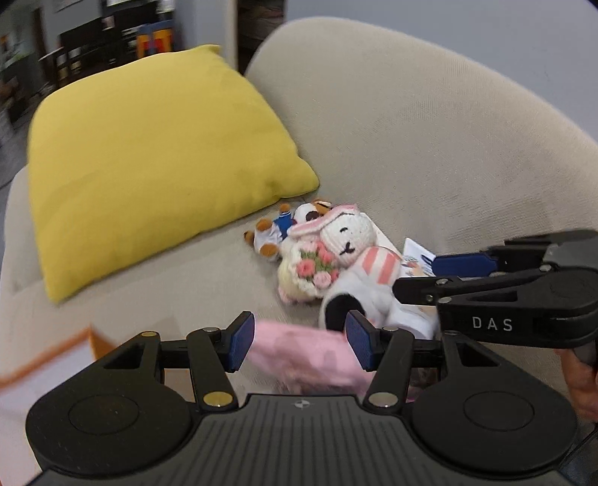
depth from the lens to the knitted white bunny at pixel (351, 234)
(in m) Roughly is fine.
0.28 m
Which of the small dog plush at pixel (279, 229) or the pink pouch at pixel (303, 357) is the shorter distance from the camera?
the pink pouch
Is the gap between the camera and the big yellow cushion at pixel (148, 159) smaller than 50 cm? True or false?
true
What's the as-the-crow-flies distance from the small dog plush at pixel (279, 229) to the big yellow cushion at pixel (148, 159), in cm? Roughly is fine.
18 cm
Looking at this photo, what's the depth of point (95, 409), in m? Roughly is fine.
0.04 m
